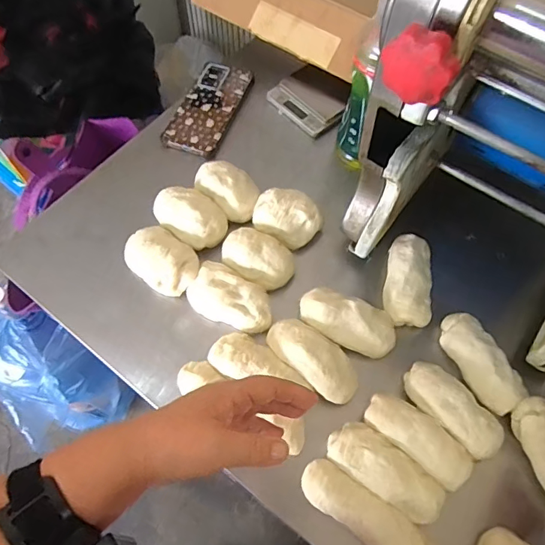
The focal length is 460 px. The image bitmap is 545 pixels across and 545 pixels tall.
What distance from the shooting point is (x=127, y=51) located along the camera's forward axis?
0.87 metres

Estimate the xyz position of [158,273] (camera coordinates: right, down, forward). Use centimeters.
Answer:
(-12.9, 0.1, 52.1)

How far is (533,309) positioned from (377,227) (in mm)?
256

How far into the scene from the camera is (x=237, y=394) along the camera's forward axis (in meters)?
0.34

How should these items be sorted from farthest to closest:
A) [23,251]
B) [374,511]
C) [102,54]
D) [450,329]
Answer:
1. [102,54]
2. [23,251]
3. [450,329]
4. [374,511]

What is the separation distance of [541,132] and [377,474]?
356 millimetres

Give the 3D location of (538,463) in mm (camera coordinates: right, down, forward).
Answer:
(255, 183, 443)

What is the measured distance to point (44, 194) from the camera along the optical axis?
668 millimetres

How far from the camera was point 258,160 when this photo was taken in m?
0.64

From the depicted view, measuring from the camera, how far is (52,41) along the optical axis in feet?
2.57

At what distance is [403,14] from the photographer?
283 millimetres

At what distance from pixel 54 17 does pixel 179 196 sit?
481 millimetres

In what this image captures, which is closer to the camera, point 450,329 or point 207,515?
point 450,329

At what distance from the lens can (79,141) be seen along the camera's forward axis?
0.83 m

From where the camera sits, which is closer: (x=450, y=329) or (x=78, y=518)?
(x=78, y=518)

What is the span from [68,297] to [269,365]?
254 millimetres

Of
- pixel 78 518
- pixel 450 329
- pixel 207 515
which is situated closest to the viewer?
pixel 78 518

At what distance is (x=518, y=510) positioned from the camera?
0.47 metres

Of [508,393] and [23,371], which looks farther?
[23,371]

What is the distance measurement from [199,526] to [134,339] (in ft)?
2.61

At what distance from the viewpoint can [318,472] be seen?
436 mm

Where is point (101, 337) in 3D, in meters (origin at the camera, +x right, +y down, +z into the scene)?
(-0.193, 0.073, 0.520)

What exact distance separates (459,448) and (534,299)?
0.820 ft
